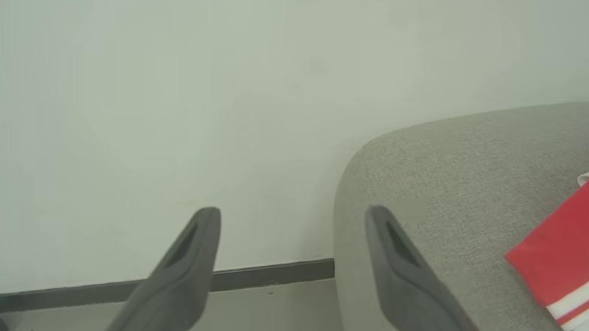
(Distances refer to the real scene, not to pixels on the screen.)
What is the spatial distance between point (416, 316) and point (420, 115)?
0.489 metres

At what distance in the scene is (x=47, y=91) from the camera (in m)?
0.517

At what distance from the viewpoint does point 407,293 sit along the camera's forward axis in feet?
0.263

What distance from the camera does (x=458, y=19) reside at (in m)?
0.464

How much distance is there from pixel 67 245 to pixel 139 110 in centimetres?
31.5

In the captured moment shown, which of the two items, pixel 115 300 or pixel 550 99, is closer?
pixel 550 99

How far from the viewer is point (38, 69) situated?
0.503m

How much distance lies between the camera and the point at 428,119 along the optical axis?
0.530 meters

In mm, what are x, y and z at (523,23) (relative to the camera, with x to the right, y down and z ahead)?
(286, -177, 463)

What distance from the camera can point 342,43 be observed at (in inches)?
18.96

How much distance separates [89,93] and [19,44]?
0.096 metres

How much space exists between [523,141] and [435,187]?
108mm

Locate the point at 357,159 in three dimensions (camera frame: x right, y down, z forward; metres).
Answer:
(0.079, -0.007, 0.453)

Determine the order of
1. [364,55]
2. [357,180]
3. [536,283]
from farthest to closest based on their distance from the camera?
[364,55], [357,180], [536,283]

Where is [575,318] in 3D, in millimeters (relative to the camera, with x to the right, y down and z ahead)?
(151, 82, 180)

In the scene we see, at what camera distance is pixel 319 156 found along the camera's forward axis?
56.3cm

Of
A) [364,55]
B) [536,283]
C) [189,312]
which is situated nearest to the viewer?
[189,312]

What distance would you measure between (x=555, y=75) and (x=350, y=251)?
1.253ft

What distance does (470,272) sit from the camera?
0.245m

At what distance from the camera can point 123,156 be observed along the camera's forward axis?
1.854 ft

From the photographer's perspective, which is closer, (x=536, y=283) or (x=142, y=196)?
(x=536, y=283)

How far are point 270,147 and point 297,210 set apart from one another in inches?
4.95

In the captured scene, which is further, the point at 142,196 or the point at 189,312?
the point at 142,196
